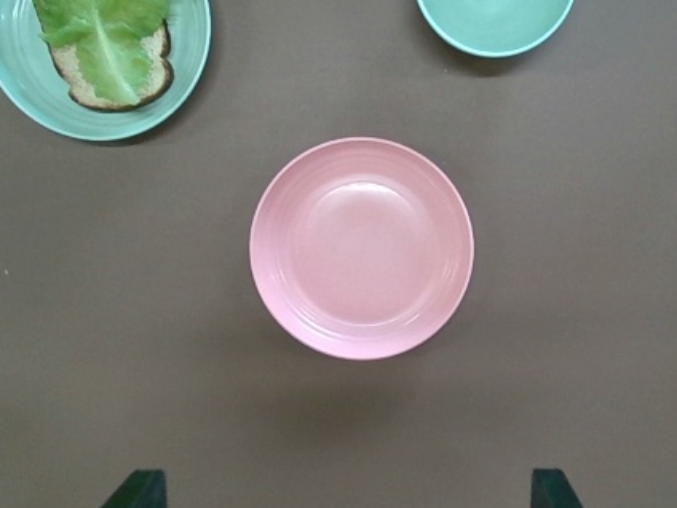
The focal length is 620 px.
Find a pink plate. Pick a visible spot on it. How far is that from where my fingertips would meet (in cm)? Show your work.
Where the fingertips would meet: pixel (350, 483), depth ≈ 16.4 cm
Pink plate: pixel (360, 250), depth ≈ 57.3 cm
Forward = object depth - fingertip depth = 57.3 - 16.4 = 40.9 cm
Right of the fingertips ≈ -1.7 cm
Down from the fingertips ≈ -6.2 cm
Distance = √(forward² + right² + down²) = √(40.9² + (-1.7)² + (-6.2)²) = 41.4 cm
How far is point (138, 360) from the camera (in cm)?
58.5
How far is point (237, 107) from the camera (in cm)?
56.4
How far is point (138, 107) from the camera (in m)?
0.560
